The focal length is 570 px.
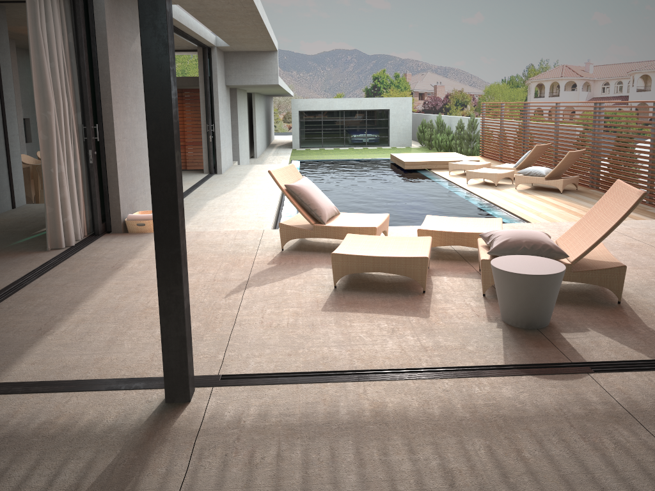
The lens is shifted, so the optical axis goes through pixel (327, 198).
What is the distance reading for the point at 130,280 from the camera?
488 cm

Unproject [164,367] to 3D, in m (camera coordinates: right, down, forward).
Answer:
(-0.80, 0.84, 2.78)

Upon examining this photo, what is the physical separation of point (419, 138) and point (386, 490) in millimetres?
29814

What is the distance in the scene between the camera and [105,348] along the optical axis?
3.51 meters

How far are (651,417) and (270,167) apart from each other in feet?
46.8

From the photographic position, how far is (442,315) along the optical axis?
395 centimetres

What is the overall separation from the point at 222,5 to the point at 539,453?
25.4 ft

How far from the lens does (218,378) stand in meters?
3.05

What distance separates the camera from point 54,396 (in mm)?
2891

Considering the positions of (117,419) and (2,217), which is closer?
(117,419)

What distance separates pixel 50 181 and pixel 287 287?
115 inches

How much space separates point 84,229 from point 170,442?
4573mm

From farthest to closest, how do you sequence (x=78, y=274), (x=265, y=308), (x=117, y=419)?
(x=78, y=274) > (x=265, y=308) > (x=117, y=419)

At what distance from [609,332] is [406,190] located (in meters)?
8.04

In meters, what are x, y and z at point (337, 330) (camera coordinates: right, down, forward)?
(0.07, 0.87, 3.73)

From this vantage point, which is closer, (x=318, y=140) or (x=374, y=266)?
(x=374, y=266)

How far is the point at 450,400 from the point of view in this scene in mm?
2788

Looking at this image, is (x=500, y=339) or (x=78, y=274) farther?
(x=78, y=274)

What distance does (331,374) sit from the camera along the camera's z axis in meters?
3.08

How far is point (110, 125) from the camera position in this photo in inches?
256

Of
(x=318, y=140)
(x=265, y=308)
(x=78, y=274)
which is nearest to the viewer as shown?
(x=265, y=308)

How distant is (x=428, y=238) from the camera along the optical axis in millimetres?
4987

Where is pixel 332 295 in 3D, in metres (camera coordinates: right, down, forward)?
(0.04, 0.76, 4.40)
